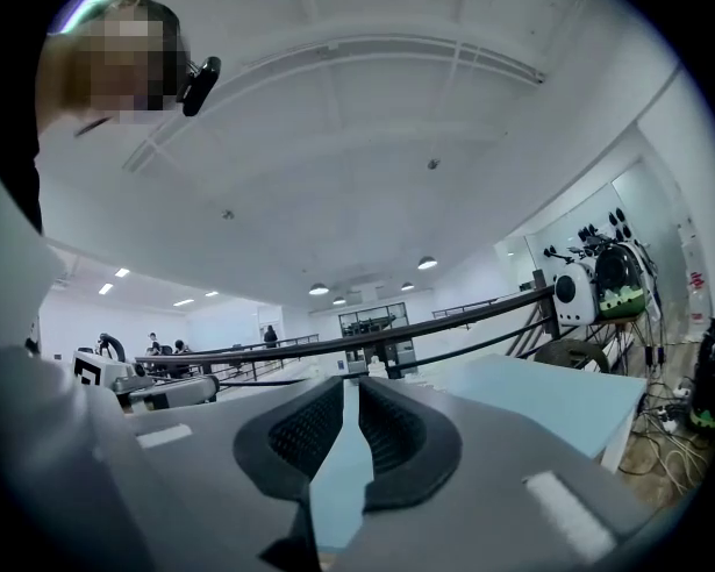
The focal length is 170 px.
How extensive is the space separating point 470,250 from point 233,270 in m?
5.854

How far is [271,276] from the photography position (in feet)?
15.227

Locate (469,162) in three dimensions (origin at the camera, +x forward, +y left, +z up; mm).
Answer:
(2732, -2217, 2439)

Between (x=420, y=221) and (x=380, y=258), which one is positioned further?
(x=380, y=258)

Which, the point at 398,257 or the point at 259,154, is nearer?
the point at 259,154

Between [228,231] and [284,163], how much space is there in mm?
1851

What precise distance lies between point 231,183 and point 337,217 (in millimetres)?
2231

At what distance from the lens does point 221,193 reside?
2303 millimetres

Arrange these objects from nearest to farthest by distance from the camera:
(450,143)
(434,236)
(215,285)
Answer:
(450,143)
(215,285)
(434,236)

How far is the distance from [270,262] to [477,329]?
4914 millimetres

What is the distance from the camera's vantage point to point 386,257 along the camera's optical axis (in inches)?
239.87

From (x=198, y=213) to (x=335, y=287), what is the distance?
557.4 centimetres

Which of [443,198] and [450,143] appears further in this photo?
[443,198]

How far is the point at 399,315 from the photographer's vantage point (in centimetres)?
710.4

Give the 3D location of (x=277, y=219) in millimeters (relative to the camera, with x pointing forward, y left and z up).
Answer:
(3342, 1670, 1405)

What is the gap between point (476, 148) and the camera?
2409 mm

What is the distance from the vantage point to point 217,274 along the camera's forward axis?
10.085 feet

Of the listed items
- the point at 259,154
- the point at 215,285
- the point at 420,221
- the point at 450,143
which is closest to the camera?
the point at 259,154

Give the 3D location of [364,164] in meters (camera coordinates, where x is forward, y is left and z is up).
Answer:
(2.635, -0.130, 2.059)

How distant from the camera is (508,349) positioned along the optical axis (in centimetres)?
223.6

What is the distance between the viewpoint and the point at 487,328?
8.090ft

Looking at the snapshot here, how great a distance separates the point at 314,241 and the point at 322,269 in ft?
5.139

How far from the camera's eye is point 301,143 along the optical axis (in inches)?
80.05
